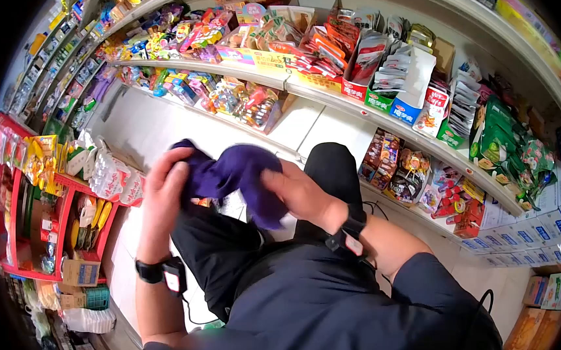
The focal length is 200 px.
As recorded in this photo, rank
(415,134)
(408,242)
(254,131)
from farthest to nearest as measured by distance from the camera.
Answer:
(254,131)
(415,134)
(408,242)

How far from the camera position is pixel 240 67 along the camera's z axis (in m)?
0.65

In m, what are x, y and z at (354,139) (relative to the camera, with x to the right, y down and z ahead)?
(0.349, -0.171, 0.899)

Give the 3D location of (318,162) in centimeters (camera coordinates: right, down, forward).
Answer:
(9.8, -3.4, 52.2)

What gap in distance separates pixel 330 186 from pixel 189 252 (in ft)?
1.32

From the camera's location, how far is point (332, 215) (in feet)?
0.94

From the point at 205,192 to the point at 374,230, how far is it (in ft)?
0.86

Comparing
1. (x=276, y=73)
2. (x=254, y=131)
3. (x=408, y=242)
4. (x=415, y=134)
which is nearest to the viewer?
(x=408, y=242)

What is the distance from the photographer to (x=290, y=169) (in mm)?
274

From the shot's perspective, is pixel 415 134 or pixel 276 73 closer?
pixel 415 134

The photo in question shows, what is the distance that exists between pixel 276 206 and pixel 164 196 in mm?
157

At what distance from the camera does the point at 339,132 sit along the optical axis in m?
0.92

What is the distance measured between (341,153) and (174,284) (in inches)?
18.97

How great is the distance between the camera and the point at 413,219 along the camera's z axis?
813 mm

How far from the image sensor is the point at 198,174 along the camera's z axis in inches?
10.61

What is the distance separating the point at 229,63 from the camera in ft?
2.16

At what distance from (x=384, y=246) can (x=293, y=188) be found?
18.4 cm

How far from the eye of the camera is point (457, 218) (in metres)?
0.58

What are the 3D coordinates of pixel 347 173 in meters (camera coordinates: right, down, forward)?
(0.172, -0.006, 0.501)

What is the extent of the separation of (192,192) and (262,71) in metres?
0.50

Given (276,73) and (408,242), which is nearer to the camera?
(408,242)

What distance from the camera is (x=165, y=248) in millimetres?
263
